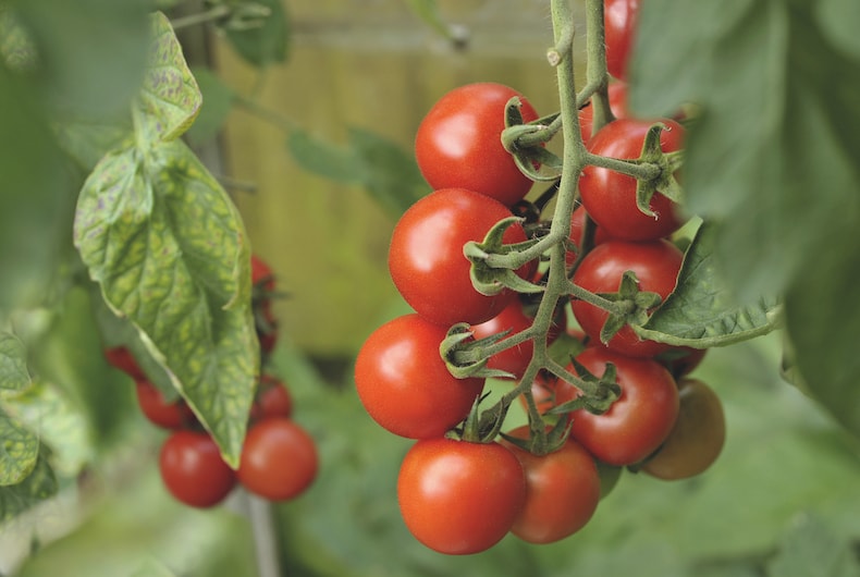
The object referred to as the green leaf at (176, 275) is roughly 10 centimetres long.
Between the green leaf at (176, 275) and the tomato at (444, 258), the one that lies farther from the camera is the green leaf.
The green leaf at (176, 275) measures 5 centimetres across.
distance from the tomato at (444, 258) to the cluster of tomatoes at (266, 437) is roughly 20 centimetres
